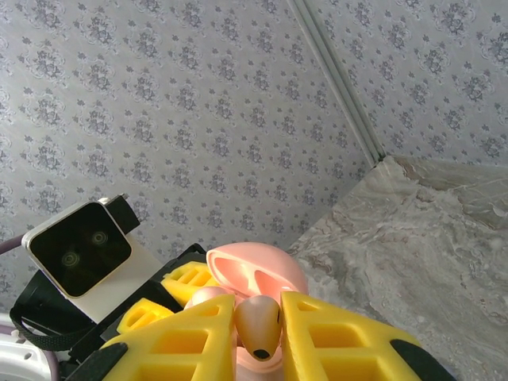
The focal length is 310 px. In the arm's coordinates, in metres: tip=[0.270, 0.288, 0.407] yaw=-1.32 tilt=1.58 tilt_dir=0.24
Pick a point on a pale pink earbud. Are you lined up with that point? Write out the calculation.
Pale pink earbud: at (258, 325)
Where the gripper would land if lowered straight down: below the picture
Offset right in the picture ≈ 0.003 m
Offset up in the picture ≈ -0.012 m, ignoring height (the point only appears above the landing spot because of the viewpoint)
Picture right, in the arm's axes = (cos(yaw), sin(yaw)) = (cos(-1.32), sin(-1.32)) = (0.248, -0.969)
Picture up, in the arm's axes = (-sin(yaw), cos(yaw)) = (0.969, 0.248)
Move = offset right * picture right + offset up * picture up = 0.003 * (0.248, -0.969) + (-0.012) * (0.969, 0.248) = (-0.011, -0.006) m
New position = tip + move = (0.270, 0.288) + (-0.011, -0.006) = (0.259, 0.282) m
Distance to move = sqrt((-0.011)^2 + (-0.006)^2) = 0.013 m
Lined up (within 0.02 m)? 0.013 < 0.02, so yes
